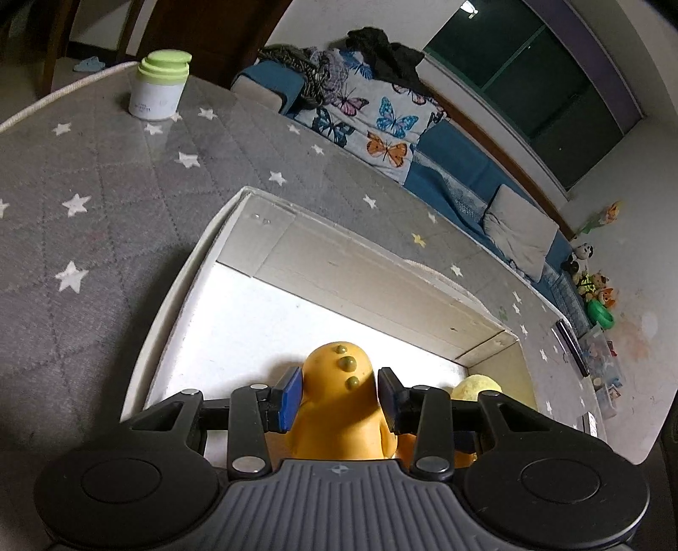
As the crow flies, the white box @ <170, 304> to the green-lidded jar @ <158, 84> is 28 cm.
Compared with the green-lidded jar @ <158, 84>, the butterfly blanket @ <382, 123> is farther from the lens by 108 cm.
Looking through the camera, pixel <260, 193> is about 17 cm away.
The extra depth of the blue sofa @ <457, 174> over the white box @ <170, 304> is 160 cm.
From the lens, the orange toy @ <339, 406> is about 13 cm away.
The distance between the lens and pixel <268, 154> is 34 cm.
